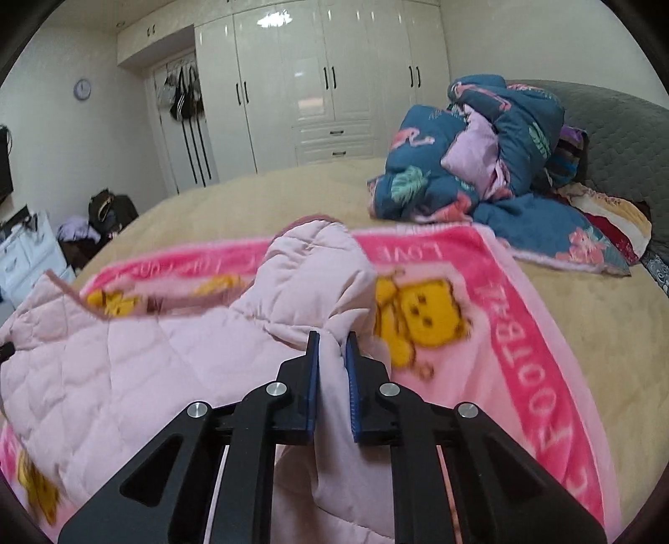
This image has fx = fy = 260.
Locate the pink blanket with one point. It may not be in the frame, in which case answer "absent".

x=523, y=335

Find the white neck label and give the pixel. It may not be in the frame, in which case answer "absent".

absent

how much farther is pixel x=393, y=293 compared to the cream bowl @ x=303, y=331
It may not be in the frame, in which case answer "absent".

absent

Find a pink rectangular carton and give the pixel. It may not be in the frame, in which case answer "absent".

absent

